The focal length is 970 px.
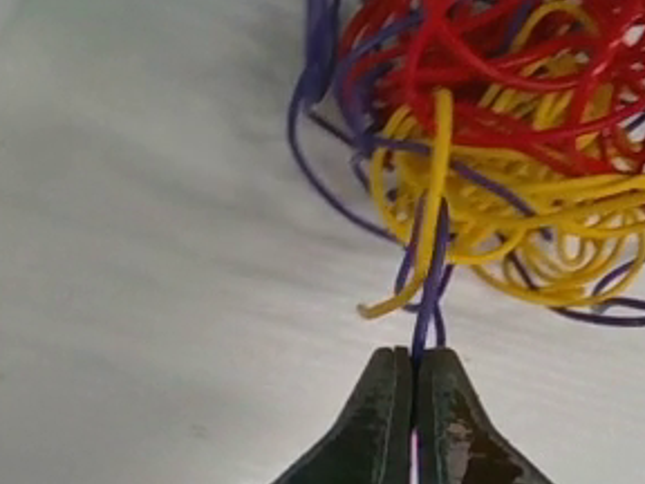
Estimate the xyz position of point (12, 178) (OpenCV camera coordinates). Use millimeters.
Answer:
(-62, -13, 203)

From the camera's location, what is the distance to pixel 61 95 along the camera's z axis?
205mm

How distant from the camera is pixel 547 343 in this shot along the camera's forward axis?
0.229m

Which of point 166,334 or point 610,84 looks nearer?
point 610,84

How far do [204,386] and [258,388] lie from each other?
0.012 metres

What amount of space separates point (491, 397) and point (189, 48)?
10.5 centimetres

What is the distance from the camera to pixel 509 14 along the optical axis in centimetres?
16.7

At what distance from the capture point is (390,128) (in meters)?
0.179

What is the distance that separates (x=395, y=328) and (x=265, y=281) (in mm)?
32

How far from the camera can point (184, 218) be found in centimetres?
21.0

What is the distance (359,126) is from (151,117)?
0.159 feet

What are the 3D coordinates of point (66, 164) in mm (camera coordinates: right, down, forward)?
(-52, -16, 205)

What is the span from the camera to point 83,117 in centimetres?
20.6

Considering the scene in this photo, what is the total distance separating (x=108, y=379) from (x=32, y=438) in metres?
0.019

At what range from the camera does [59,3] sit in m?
0.205

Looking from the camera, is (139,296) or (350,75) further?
(139,296)

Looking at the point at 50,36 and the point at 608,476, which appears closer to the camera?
the point at 50,36

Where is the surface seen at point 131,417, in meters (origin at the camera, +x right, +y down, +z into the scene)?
(-0.039, 0.037, 0.208)

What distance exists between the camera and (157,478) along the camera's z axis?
0.686 feet

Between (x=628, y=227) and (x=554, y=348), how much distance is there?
5.5 centimetres

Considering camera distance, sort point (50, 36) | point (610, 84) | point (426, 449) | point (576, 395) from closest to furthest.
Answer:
1. point (426, 449)
2. point (610, 84)
3. point (50, 36)
4. point (576, 395)

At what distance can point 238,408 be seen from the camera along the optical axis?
0.698 feet

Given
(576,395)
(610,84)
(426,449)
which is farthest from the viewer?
(576,395)
